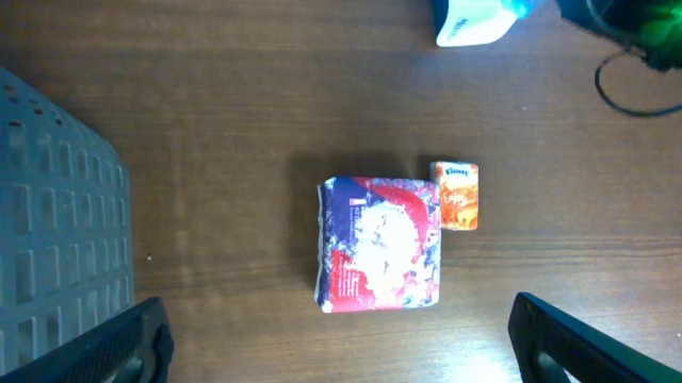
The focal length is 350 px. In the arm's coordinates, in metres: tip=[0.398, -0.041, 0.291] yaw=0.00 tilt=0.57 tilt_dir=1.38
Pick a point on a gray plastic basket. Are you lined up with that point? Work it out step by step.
Gray plastic basket: pixel (65, 184)
Where the gripper would land: (307, 249)
Offset right in the picture ≈ -0.176 m
Offset up in the picture ≈ 0.052 m
Picture right, in the arm's axes = (cos(yaw), sin(yaw)) = (cos(0.00), sin(0.00)) = (1.000, 0.000)
Picture up, in the arm's axes = (-sin(yaw), cos(yaw)) = (0.000, 1.000)
Move = offset right · picture right + offset up · picture up = -0.176 · (1.000, 0.000) + 0.052 · (0.000, 1.000) = (-0.176, 0.052) m
Goal = tip + move = (0.398, -0.041) + (-0.176, 0.052) = (0.222, 0.011) m
Length of the move = √((-0.176)² + 0.052²) = 0.184 m
Lined up (within 0.02 m)? 0.184 ≥ 0.02, so no
